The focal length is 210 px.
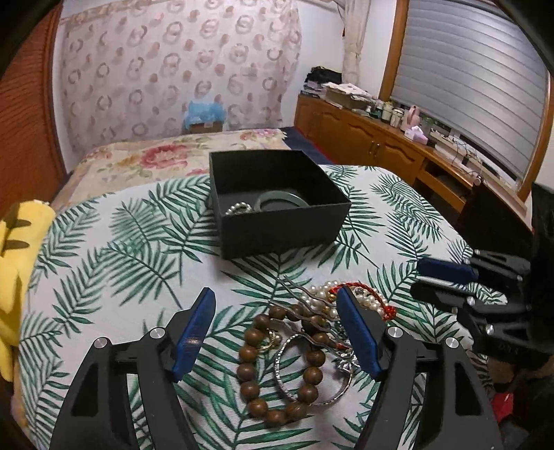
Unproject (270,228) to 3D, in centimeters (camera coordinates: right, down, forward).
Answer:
(-0.5, -0.6, 18.8)

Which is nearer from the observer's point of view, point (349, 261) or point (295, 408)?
point (295, 408)

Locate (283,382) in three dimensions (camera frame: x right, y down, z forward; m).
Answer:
(0.005, 0.106, 0.128)

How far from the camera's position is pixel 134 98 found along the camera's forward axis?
1.250 meters

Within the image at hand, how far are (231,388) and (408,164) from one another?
144.0cm

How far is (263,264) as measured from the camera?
0.205 m

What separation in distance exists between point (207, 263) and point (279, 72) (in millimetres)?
2168

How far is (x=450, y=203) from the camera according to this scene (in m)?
0.908

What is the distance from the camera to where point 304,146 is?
47.99 inches

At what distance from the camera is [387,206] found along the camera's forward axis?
32.0 centimetres

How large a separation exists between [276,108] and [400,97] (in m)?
1.240

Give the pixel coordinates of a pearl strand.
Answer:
[239, 208]

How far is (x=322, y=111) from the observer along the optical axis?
1701 millimetres

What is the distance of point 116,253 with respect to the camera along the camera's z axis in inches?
7.11

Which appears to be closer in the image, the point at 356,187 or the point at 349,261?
the point at 349,261

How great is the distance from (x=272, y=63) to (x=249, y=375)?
224.6cm

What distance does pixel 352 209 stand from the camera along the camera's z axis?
295mm

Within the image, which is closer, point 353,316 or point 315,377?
point 353,316
